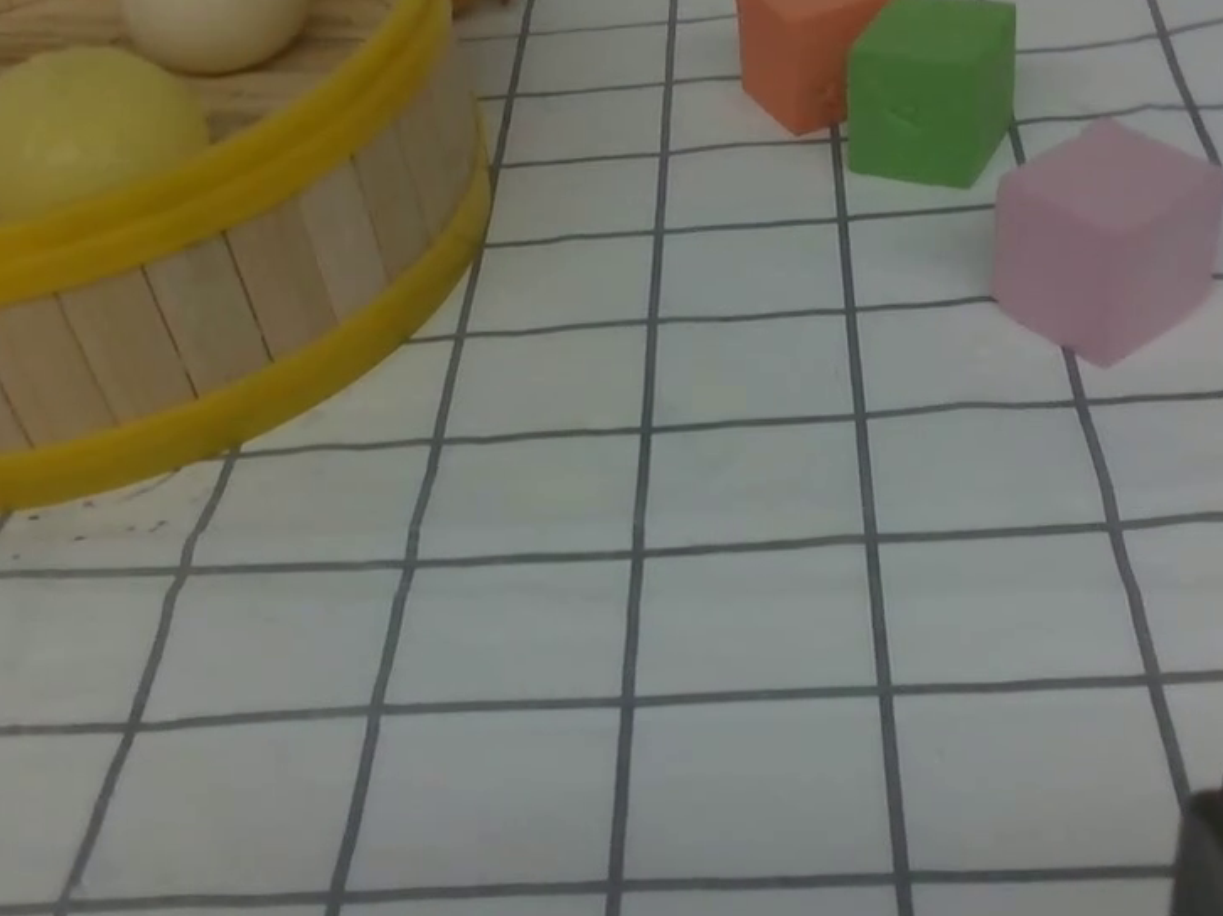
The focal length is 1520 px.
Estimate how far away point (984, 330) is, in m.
0.35
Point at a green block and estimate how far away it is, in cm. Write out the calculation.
Location: (934, 46)
Opposite edges: (848, 84), (1012, 96)
Size in pixels = √((1012 − 848)² + (96 − 84)²) = 164 px
True size ≈ 4.3 cm
Depth = focal length × true size / size in pixels = 1520 × 4.3 / 164 = 39.9 cm
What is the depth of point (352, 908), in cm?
26.2
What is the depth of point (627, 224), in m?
0.40
